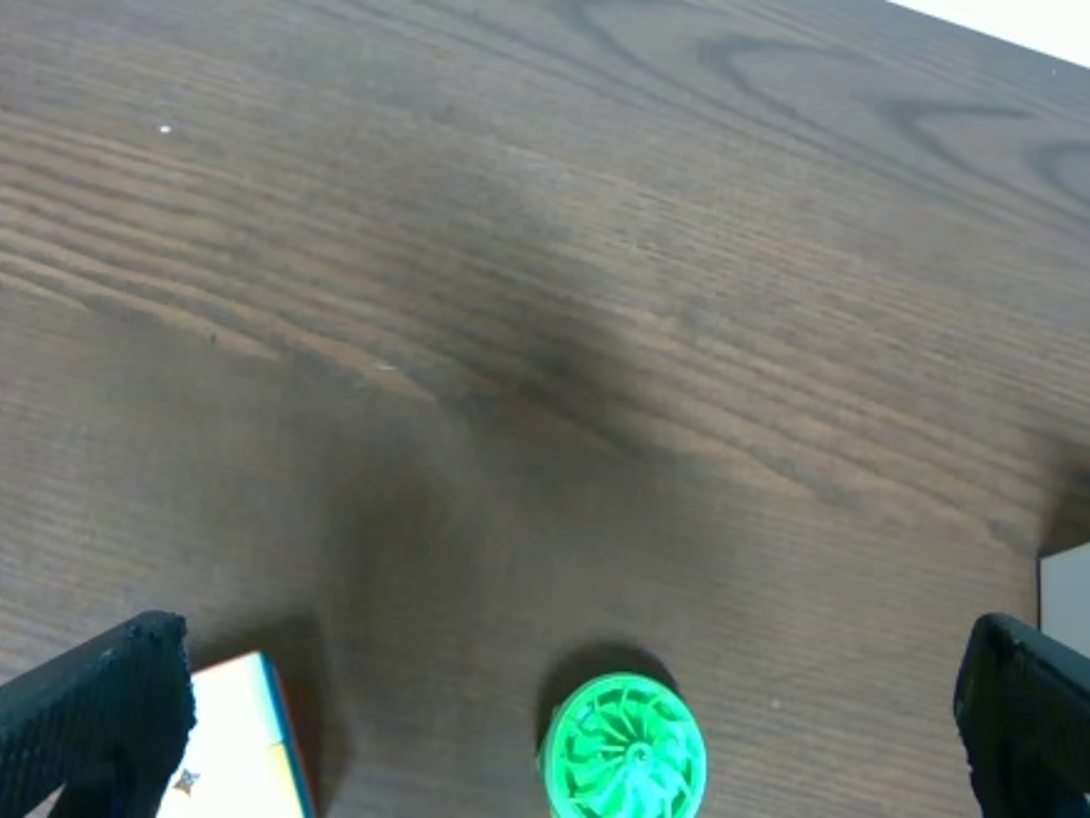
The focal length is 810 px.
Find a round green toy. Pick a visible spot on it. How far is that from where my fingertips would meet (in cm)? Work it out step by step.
Where the fingertips would meet: pixel (556, 657), depth ≈ 9.5 cm
Round green toy: pixel (620, 747), depth ≈ 25.1 cm
Forward = object depth - fingertip depth = 25.1 - 9.5 = 15.6 cm
Right of the fingertips ≈ 1.8 cm
Down from the fingertips ≈ 8.3 cm
Total distance = √(forward² + right² + down²) = √(15.6² + 1.8² + 8.3²) = 17.8 cm
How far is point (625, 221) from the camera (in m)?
0.381
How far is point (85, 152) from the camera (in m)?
0.337
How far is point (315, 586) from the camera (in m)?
0.279
